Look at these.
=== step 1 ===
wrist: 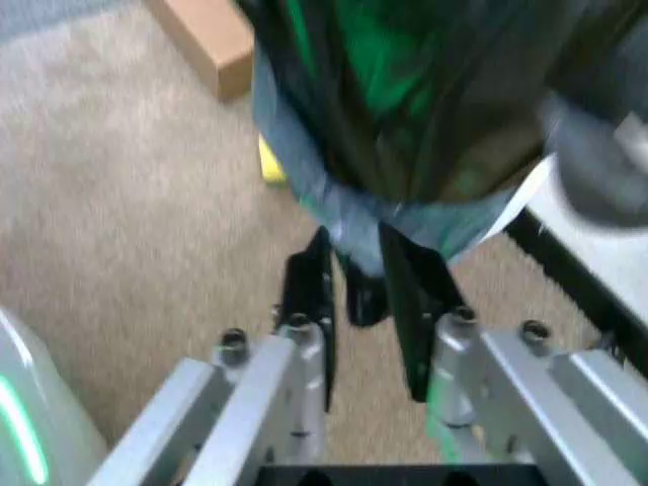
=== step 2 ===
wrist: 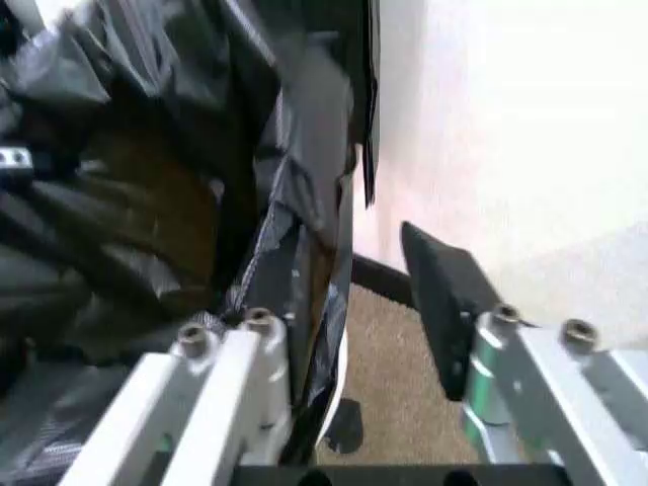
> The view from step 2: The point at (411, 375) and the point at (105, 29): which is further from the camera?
point at (411, 375)
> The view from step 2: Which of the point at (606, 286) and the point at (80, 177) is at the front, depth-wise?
point at (80, 177)
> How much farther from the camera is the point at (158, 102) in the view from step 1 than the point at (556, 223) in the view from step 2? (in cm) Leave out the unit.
10.6
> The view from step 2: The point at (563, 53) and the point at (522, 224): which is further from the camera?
point at (522, 224)
